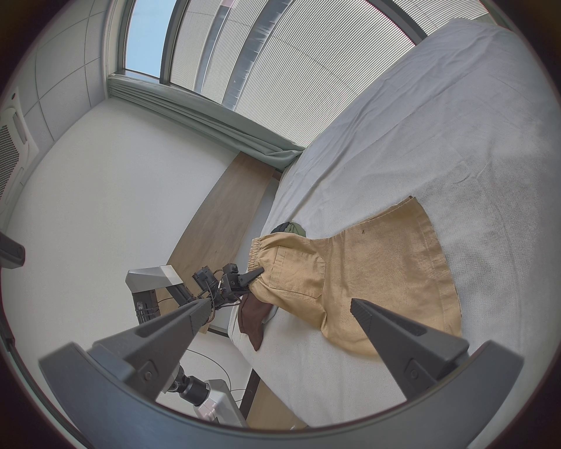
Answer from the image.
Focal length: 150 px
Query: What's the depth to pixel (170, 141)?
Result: 110.3 cm.
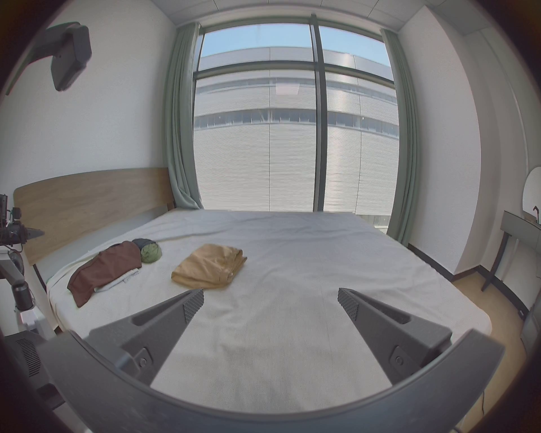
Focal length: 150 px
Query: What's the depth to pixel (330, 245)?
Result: 74.2 cm.
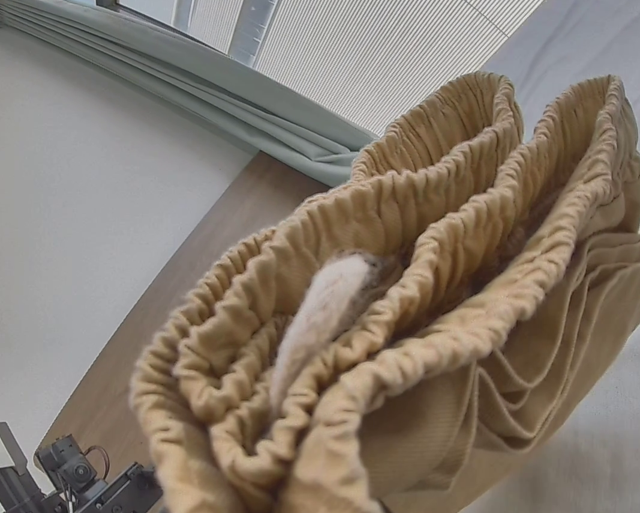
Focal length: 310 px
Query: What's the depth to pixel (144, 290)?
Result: 92.3 cm.
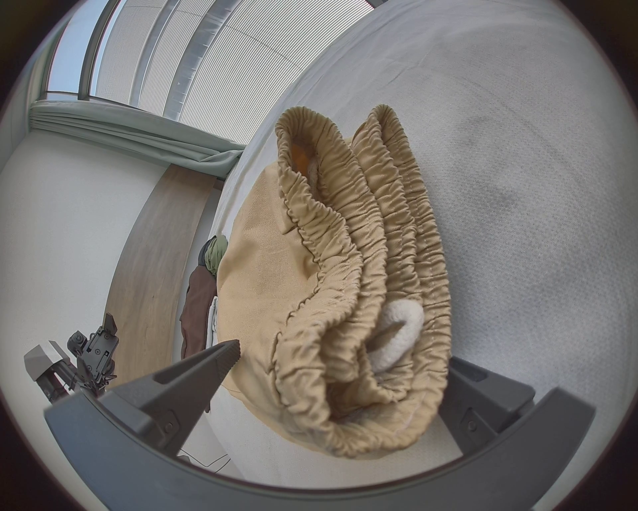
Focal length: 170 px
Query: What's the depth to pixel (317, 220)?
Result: 8.0 cm.
